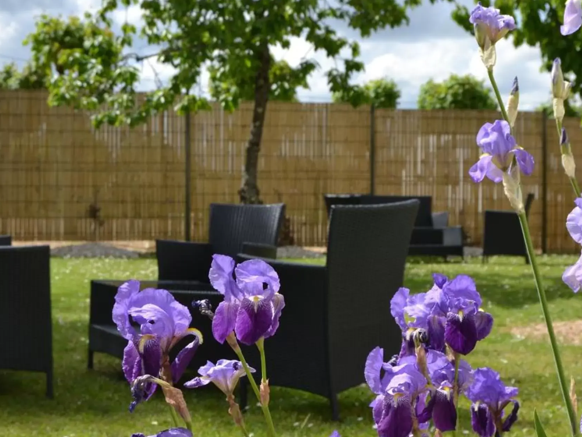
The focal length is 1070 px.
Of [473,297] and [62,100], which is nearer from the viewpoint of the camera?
[473,297]

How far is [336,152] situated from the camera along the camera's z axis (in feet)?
43.6

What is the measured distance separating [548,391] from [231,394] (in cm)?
380

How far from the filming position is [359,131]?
13358 millimetres

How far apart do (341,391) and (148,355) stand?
3.10 metres

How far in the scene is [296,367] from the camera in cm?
414

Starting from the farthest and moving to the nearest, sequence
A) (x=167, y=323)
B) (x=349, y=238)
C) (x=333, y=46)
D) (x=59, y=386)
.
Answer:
(x=333, y=46) → (x=59, y=386) → (x=349, y=238) → (x=167, y=323)

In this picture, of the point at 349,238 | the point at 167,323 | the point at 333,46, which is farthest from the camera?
the point at 333,46

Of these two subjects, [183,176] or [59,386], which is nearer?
[59,386]

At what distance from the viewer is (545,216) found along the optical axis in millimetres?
13692

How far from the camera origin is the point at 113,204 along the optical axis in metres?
13.1

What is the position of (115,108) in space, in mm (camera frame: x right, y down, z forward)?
(-1911, -1190, 11682)

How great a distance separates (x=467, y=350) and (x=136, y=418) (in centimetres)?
323

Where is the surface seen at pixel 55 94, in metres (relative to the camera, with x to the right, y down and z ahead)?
(-2.56, -1.35, 11.75)

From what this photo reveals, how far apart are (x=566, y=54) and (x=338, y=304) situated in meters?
8.62

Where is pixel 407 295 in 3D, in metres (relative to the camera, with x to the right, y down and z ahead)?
(0.14, 0.10, 1.32)

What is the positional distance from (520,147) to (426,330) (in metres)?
0.25

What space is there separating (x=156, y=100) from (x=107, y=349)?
6.78 metres

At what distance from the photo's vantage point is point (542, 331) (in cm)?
652

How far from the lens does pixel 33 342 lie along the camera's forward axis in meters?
4.49

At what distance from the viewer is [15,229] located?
12809 mm

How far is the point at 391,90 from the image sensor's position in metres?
24.7

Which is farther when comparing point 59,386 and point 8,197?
point 8,197
